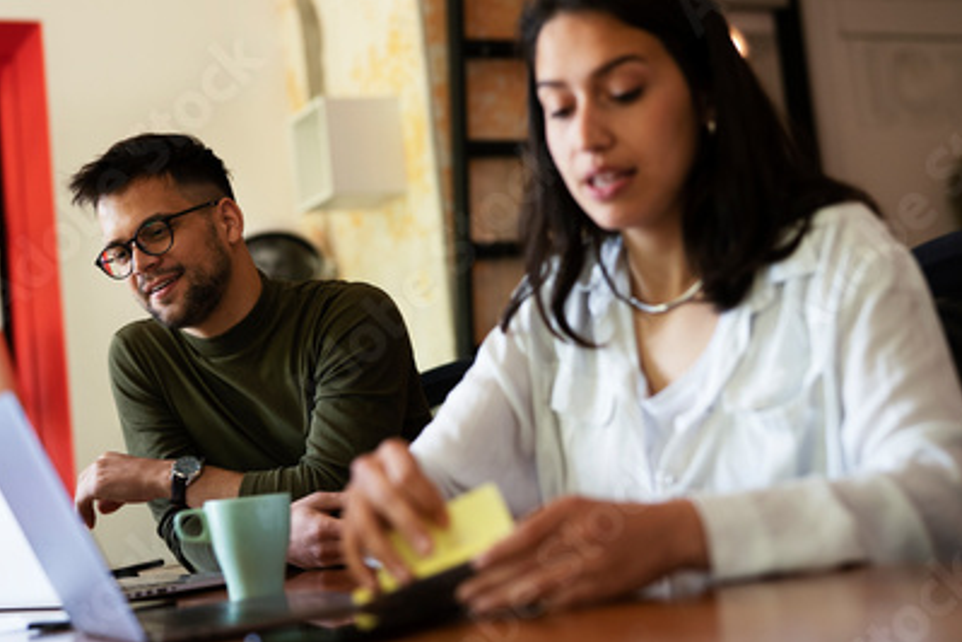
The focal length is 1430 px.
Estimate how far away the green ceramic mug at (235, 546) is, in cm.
136.3
